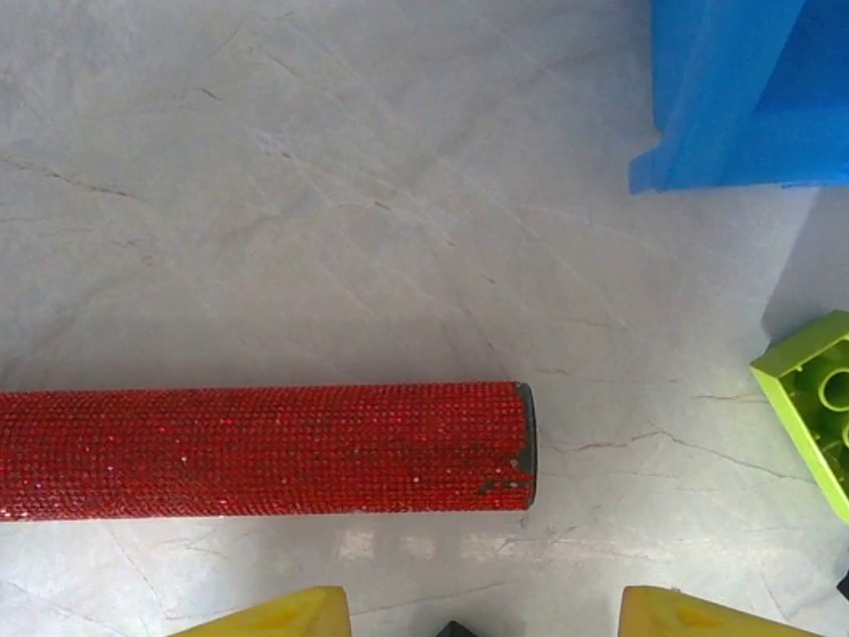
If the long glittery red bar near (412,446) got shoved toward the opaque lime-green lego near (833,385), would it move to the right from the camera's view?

yes

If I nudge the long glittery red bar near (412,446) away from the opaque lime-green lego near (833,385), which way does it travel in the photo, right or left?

left

